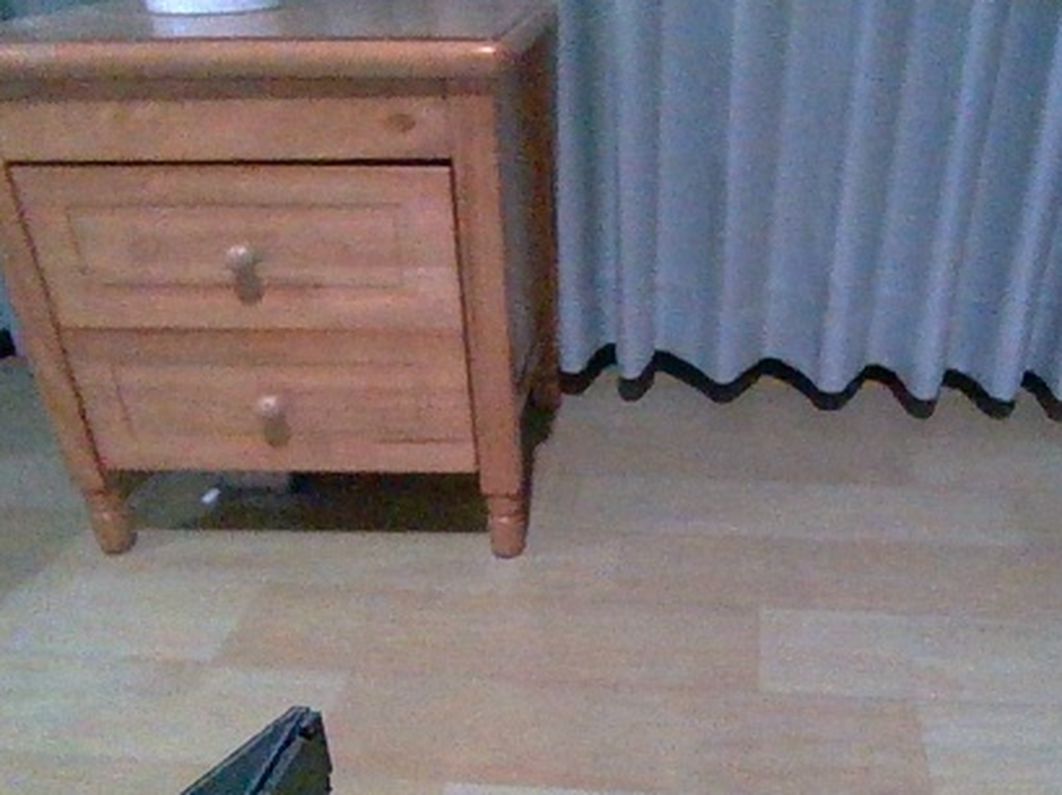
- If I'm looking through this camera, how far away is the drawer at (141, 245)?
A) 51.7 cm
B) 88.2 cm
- B) 88.2 cm
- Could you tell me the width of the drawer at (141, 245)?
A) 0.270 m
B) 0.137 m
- B) 0.137 m
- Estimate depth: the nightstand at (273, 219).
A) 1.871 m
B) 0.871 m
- B) 0.871 m
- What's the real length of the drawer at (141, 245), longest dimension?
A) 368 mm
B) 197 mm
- A) 368 mm
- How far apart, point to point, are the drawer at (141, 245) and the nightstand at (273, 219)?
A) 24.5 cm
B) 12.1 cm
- B) 12.1 cm
